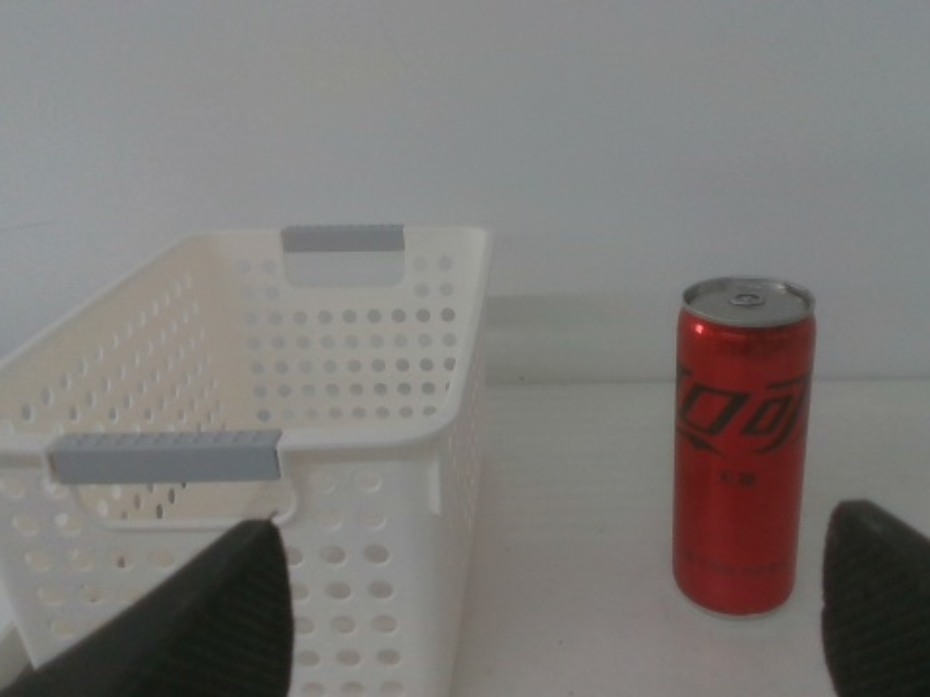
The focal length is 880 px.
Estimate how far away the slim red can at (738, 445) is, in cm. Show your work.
Actual size ~ 5.3 cm
Opposite edges: (675, 444), (805, 448)
Apparent size = sqrt((805 - 675)**2 + (448 - 444)**2) = 130 px
Distance from the camera = focal length * actual size / apparent size = 880 * 5.3 / 130 = 35.9 cm
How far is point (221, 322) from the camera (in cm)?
53.3
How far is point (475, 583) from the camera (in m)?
0.445
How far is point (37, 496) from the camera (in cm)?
29.2
